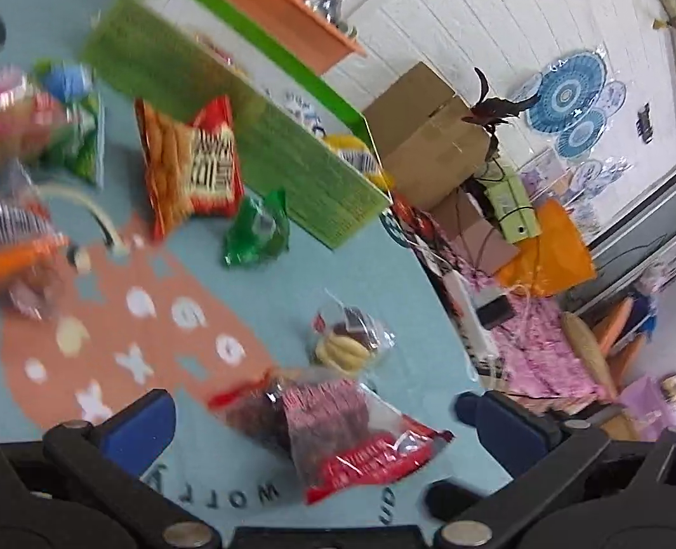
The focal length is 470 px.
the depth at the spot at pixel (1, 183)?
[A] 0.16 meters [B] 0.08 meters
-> A
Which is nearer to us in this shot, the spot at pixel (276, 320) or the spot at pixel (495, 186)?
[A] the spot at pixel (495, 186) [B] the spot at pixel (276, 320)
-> B
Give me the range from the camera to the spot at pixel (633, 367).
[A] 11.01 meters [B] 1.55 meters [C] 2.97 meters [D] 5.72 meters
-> C
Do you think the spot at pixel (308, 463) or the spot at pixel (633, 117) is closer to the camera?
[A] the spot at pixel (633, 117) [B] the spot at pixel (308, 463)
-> B
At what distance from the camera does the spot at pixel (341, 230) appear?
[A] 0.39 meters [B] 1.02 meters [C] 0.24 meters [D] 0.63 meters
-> A
